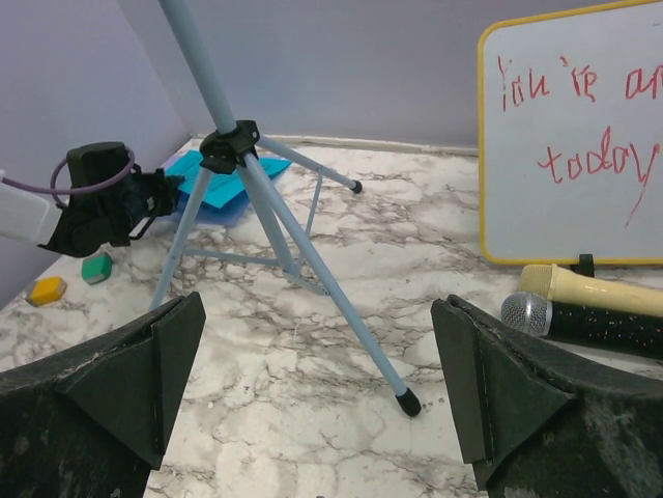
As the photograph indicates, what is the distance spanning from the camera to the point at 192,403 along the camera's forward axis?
0.49 m

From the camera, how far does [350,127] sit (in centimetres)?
80.9

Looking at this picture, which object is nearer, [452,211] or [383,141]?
[452,211]

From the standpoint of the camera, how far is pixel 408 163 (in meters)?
0.72

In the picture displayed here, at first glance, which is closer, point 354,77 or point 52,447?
point 52,447

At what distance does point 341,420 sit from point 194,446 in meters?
0.17

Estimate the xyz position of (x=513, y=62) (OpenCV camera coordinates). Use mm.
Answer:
(203, -215, 458)

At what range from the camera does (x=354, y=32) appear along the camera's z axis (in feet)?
2.17

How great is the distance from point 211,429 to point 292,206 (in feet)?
1.25

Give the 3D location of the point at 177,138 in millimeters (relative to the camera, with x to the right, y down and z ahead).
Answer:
(-394, -284, 1014)

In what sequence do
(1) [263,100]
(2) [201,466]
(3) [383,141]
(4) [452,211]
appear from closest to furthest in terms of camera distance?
(2) [201,466]
(4) [452,211]
(3) [383,141]
(1) [263,100]

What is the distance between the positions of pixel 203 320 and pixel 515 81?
18.01 inches

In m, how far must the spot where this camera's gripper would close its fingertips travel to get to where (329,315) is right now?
0.39

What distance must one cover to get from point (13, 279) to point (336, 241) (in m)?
0.60

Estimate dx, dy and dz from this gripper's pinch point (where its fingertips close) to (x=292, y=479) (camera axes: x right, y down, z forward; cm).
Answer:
(-3.6, 20.7, 25.2)

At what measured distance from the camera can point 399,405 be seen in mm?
430

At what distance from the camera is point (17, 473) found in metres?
0.07

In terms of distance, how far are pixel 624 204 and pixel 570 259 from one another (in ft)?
0.27

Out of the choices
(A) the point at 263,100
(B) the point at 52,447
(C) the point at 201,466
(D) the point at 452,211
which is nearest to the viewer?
(B) the point at 52,447

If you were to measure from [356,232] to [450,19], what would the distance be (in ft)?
1.11

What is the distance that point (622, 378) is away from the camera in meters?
0.07

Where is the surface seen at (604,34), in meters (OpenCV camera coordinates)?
(0.288, -0.232, 0.428)

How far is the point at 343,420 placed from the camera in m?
0.43

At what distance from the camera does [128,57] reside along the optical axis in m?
0.87

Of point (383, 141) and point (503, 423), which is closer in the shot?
point (503, 423)

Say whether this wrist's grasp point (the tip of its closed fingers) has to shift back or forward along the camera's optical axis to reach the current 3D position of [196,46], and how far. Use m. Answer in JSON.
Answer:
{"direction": "forward", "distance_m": 0.184}

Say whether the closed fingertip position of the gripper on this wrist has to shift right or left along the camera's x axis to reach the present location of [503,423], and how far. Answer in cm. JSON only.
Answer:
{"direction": "right", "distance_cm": 4.4}
